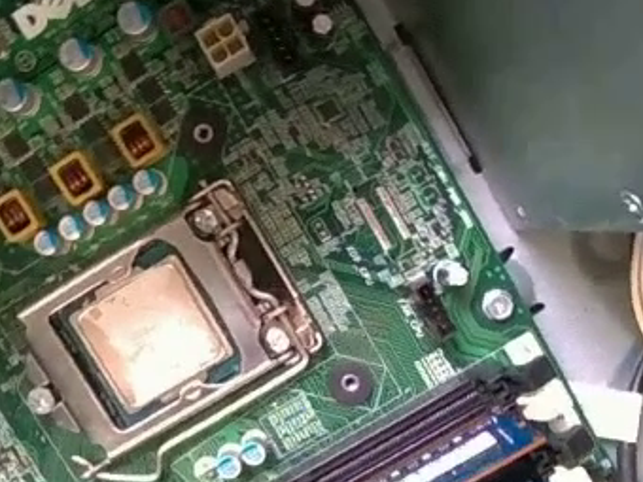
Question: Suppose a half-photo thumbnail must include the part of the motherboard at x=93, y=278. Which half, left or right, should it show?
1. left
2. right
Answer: 1.

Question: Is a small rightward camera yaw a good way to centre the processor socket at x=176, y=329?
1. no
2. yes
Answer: 1.

